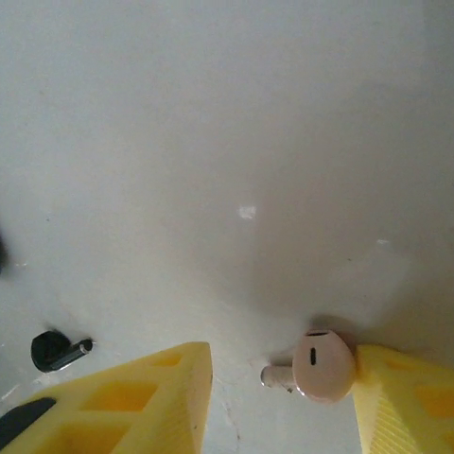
Is the small black hooked earbud at 53,352 sitting left or right of the fingertips? Use a full sentence.

Horizontally, the small black hooked earbud at 53,352 is offset from the gripper to the left.

how far forward along the tool axis is the small black hooked earbud at 53,352 relative to the finger tips
(Unit: millimetres) Use a full sentence.

The forward distance from the fingertips along the approach axis to the small black hooked earbud at 53,352 is 46 mm.

